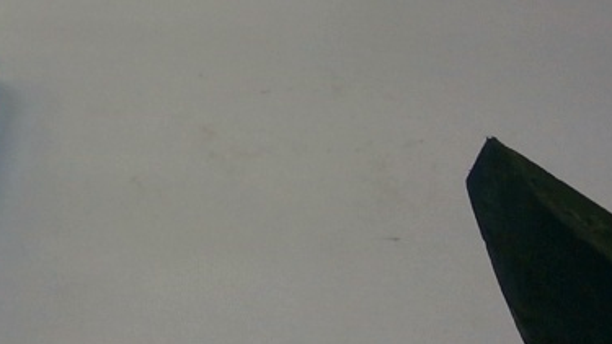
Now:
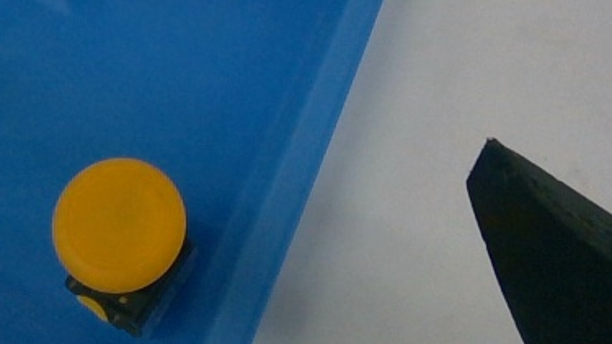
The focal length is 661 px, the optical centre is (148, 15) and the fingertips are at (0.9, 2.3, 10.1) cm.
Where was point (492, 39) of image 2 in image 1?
[72, 121]
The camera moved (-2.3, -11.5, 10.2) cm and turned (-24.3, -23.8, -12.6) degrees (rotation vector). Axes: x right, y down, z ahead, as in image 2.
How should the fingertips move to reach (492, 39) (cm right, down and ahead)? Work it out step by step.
In image 1: (72, 121)
Lens distortion: small
With the camera's turn undone = (72, 121) rotated by (24.3, 23.8, 12.6) degrees = (367, -156)
Shift in y = -156 - 39 = -195 px
Pixels from centre = -156 - 15 = -171 px
Depth = (focal length * move down - pixels from centre * move ahead) / shift = (661 * (-11.5) - (-171) * 10.2) / (-195) = (-7601.5 - (-1744.2)) / (-195) = -5857.3 / (-195) = 30.0 cm
Right of the camera = (x - centre x) * depth / focal length = (492 - 148) * 30.0 / 661 = 15.6 cm
Down from the camera = (y - centre y) * depth / focal length = (39 - 15) * 30.0 / 661 = 1.1 cm
From the fingertips = (right, down, depth) - fingertips = (15.6, 1.1, 30.0) - (0.9, 2.3, 10.1) = (14.7, -1.2, 19.9) cm
Between the fingers? no
